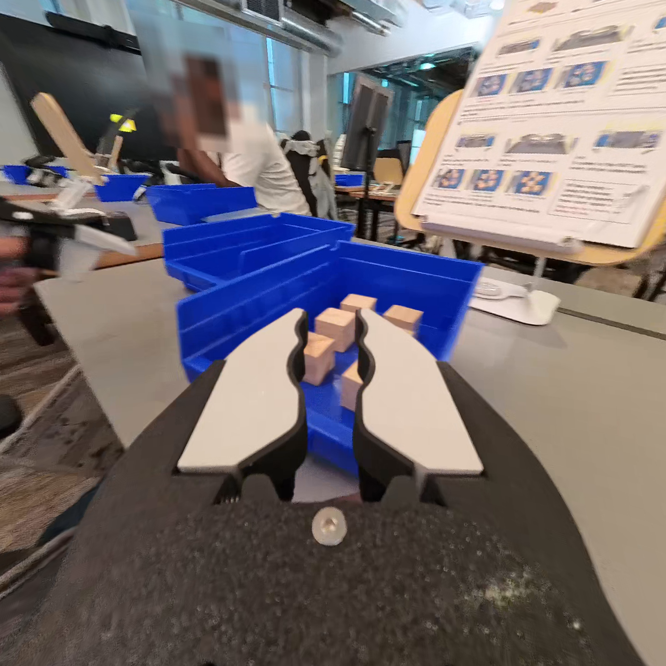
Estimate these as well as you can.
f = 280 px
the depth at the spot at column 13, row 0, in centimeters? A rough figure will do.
294 cm

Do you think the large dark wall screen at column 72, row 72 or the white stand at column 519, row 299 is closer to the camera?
the white stand

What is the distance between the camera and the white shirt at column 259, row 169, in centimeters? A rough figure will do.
124 cm

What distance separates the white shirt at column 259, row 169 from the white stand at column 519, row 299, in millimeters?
1192 mm

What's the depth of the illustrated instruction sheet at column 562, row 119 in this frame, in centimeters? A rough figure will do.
37 cm

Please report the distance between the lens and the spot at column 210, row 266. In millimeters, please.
542 mm

